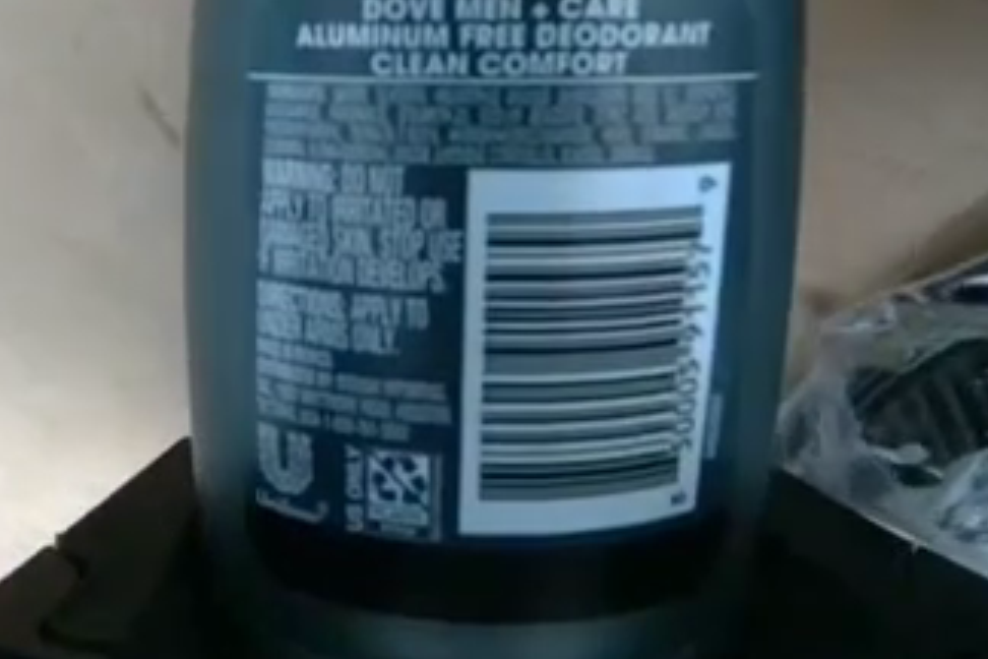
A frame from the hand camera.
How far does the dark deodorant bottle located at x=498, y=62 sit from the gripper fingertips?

approx. 6.1 centimeters

